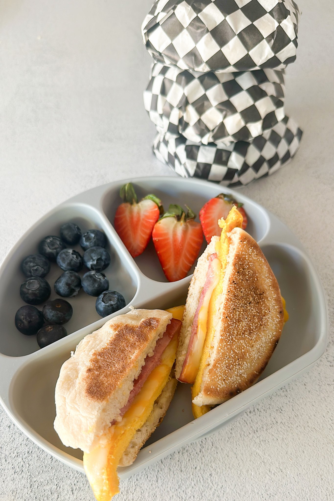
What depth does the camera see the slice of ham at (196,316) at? roughly 25.7 centimetres
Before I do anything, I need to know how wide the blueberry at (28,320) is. roughly 1.5 centimetres
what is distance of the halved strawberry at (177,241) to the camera roughly 29.6 centimetres
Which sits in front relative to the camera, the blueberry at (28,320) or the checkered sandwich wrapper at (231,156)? the blueberry
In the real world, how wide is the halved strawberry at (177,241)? roughly 2.8 centimetres
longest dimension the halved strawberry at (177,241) roughly 4.3 centimetres
